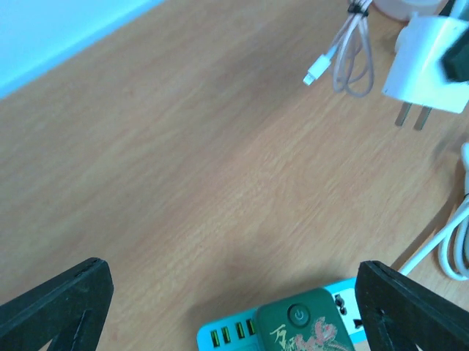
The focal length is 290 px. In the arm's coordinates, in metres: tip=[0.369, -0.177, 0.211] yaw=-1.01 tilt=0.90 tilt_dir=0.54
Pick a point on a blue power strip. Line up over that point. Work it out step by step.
Blue power strip: pixel (231, 333)
Where the gripper would land: (229, 297)
Error right in the image: about 0.003 m
Error up in the image: about -0.029 m
Image right, in the arm's axes = (cos(yaw), sin(yaw)) = (cos(-1.01), sin(-1.01)) = (0.532, -0.847)
Image up, in the arm's axes = (-sin(yaw), cos(yaw)) = (0.847, 0.532)
Move = error right * image right + error up * image up = 0.003 * (0.532, -0.847) + (-0.029) * (0.847, 0.532) = (-0.023, -0.018) m
Target = tip + move = (0.369, -0.177) + (-0.023, -0.018) = (0.346, -0.195) m
Distance to move = sqrt((-0.023)^2 + (-0.018)^2) = 0.029 m
Lined up before the move (within 0.02 m)? 0.029 >= 0.02, so no
